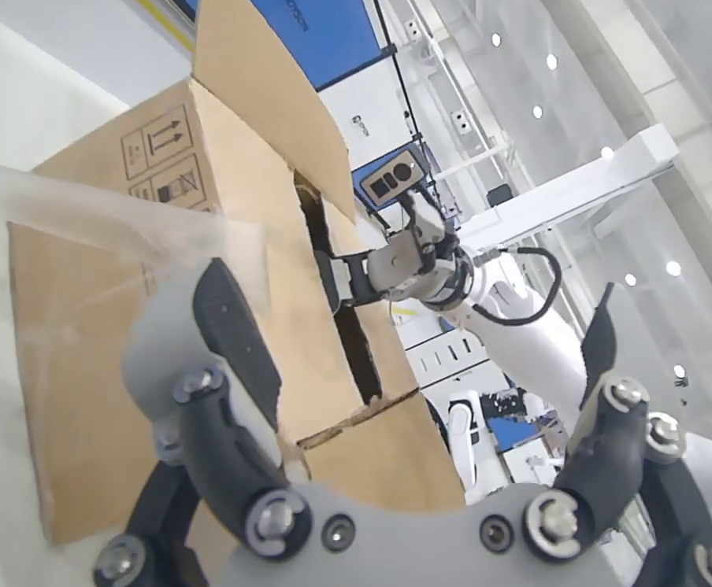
From where this photo was taken, how far away is the point at (x=656, y=131)? Roughly is fine. Tell me briefly.
The point at (x=656, y=131) is at a depth of 4.4 m.
What is the distance between the camera and the point at (x=380, y=138)? Roughly is fine. Use a full sentence.
The camera sees the point at (x=380, y=138) at a depth of 3.7 m.
Checking: how far is the point at (x=515, y=138) from my camera right now? Roughly is fine. Tell me briefly.
The depth at the point at (x=515, y=138) is 6.3 m.
camera to the point at (x=484, y=39) longer than camera to the point at (x=131, y=489)? Answer yes or no.
Yes
i need the depth for the point at (x=93, y=389)
Roughly is fine. Use a full sentence.
In this image, the depth of the point at (x=93, y=389) is roughly 0.2 m.
So how far is the point at (x=380, y=138) from the point at (x=515, y=138)? Roughly is fine. Use a full sentence.
Between the point at (x=380, y=138) and the point at (x=515, y=138), the distance is 3.9 m.
